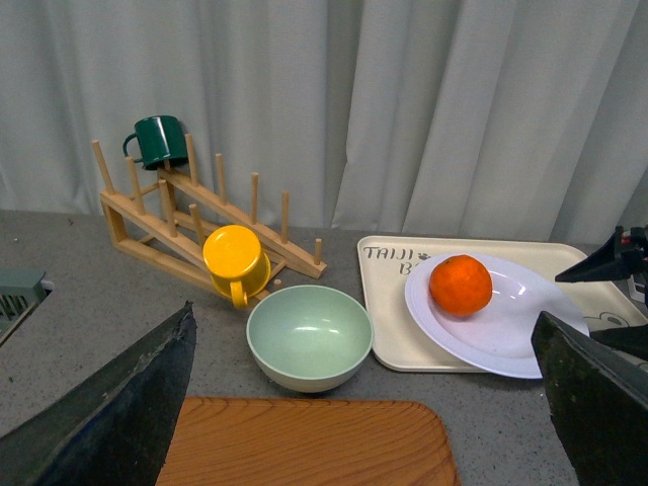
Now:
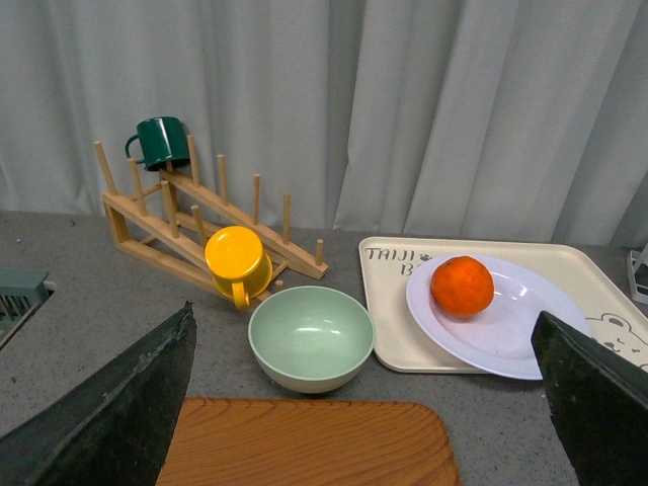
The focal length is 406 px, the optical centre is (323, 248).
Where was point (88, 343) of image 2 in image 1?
[86, 343]
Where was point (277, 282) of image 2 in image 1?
[276, 282]
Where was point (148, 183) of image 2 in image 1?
[146, 182]
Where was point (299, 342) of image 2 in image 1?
[297, 341]
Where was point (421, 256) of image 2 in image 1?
[420, 255]
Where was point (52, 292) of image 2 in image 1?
[49, 291]
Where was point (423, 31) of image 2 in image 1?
[422, 30]
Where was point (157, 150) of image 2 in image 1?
[155, 149]
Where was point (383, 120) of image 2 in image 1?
[381, 119]
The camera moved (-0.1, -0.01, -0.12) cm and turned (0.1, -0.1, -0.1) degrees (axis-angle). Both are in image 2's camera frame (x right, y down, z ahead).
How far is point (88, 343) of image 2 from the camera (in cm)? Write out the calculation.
Match in image 1: (86, 343)
Lens distortion: small
Without the rotation = (86, 343) rotated by (-0.1, 0.1, 0.1) degrees = (87, 343)
Disparity in x = 87 − 88 = -1 px, too small to triangulate
Depth ≈ 47.6 cm
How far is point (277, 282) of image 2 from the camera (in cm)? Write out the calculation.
Match in image 1: (276, 282)
Lens distortion: small
Without the rotation = (276, 282) rotated by (-0.1, 0.1, 0.1) degrees = (277, 283)
Disparity in y = 283 − 282 = 1 px, too small to triangulate
Depth ≈ 51.8 cm
